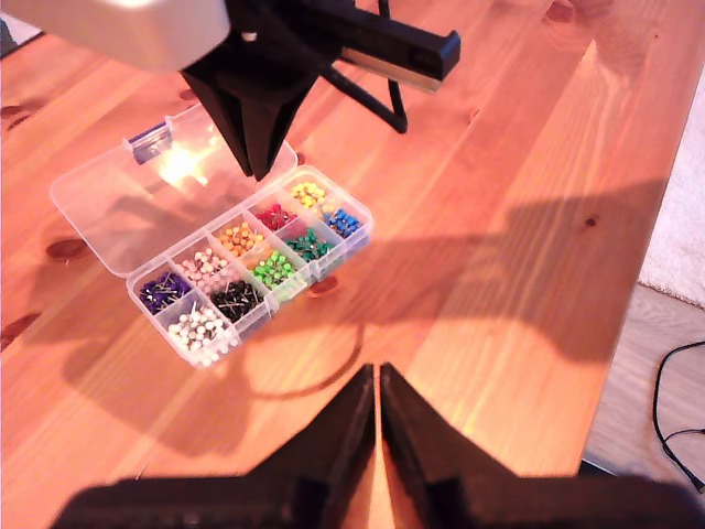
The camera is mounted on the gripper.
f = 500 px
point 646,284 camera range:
119 centimeters
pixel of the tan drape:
Not in the image
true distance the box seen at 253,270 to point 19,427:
13 centimeters
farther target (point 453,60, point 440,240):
Point 440,240
